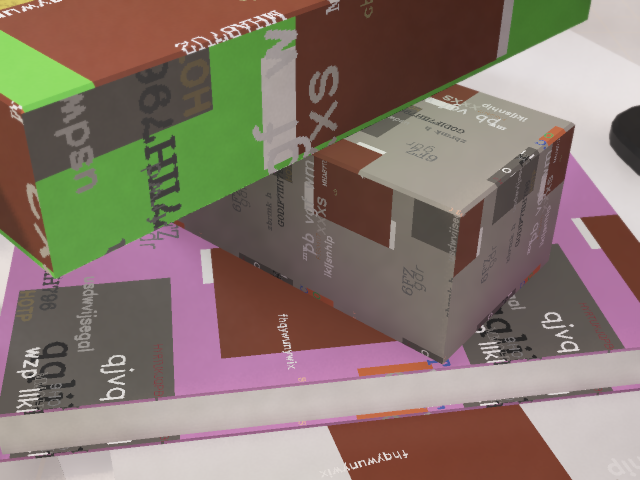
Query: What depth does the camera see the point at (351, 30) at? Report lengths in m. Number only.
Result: 0.204
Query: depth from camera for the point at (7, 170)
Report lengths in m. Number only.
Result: 0.167
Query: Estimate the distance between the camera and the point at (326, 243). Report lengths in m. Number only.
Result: 0.227
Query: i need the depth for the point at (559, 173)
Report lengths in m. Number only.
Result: 0.234
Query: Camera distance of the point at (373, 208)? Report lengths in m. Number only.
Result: 0.210
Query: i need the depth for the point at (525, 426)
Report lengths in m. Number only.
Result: 0.226
